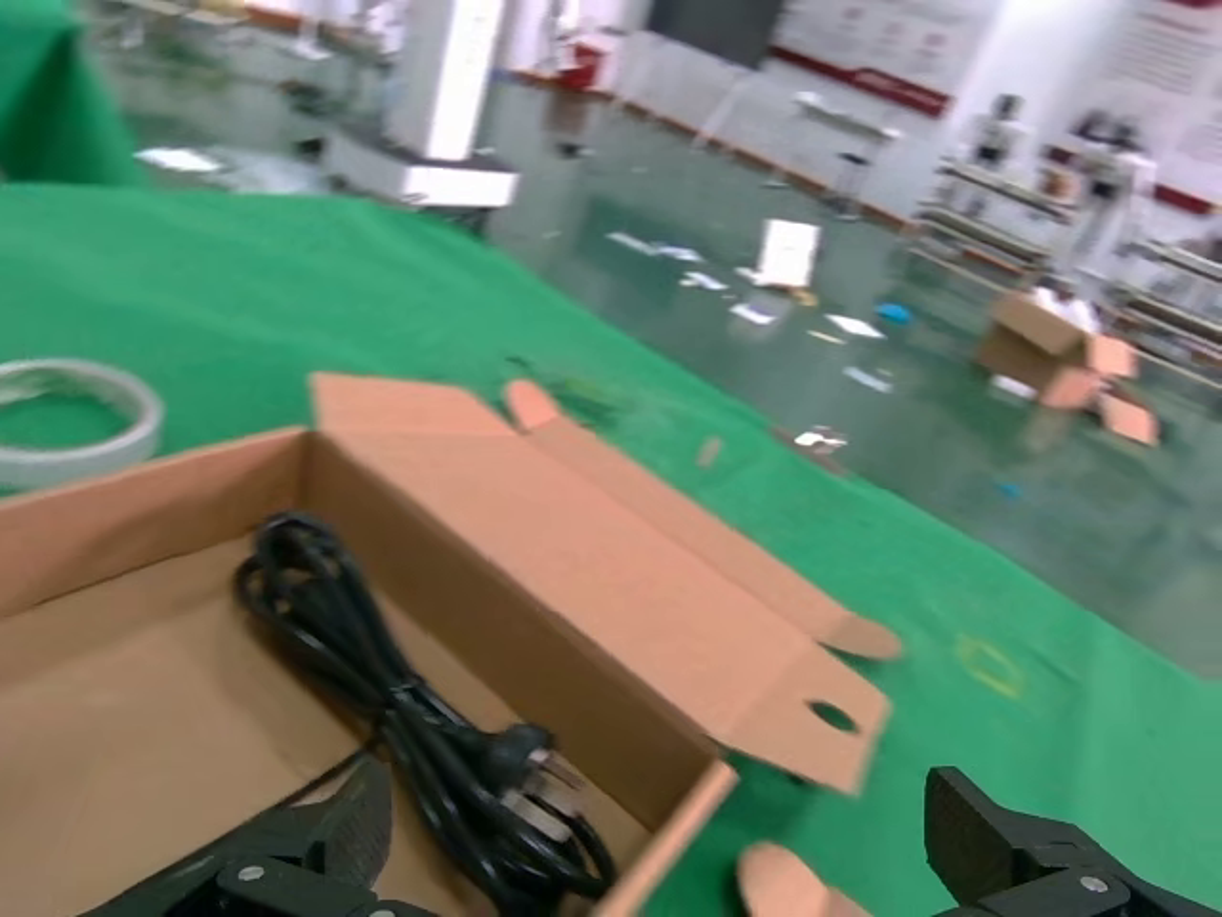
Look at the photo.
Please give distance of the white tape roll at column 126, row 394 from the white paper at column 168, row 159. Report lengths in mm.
3012
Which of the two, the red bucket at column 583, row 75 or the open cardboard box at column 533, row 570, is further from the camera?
red bucket
